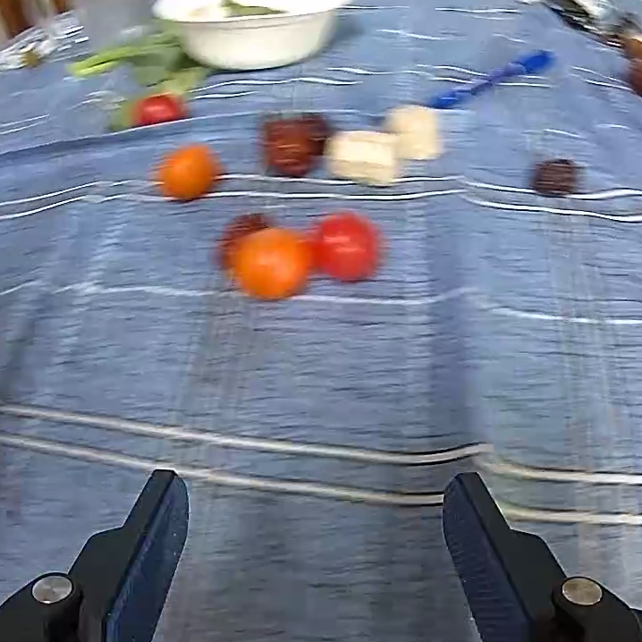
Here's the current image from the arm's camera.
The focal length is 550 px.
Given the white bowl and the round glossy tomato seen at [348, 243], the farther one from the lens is the white bowl.
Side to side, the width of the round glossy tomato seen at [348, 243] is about 2.8 cm.
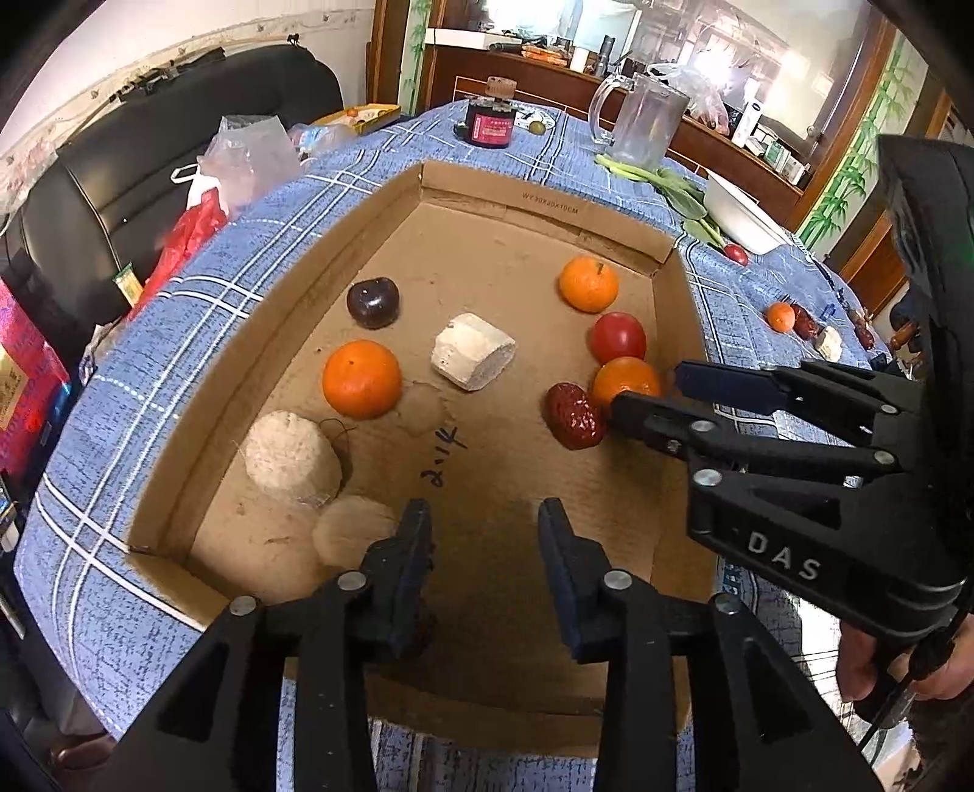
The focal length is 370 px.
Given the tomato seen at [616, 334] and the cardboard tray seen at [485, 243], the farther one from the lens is the cardboard tray.
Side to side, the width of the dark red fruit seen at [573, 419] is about 2.2 cm.
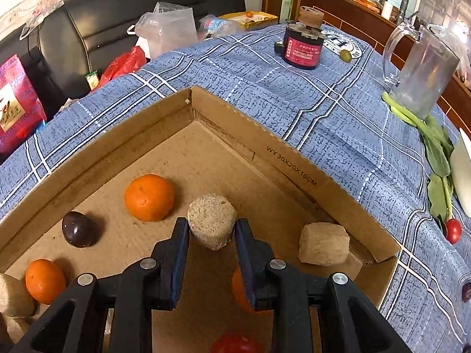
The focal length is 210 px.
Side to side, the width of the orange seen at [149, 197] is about 3.1 cm.
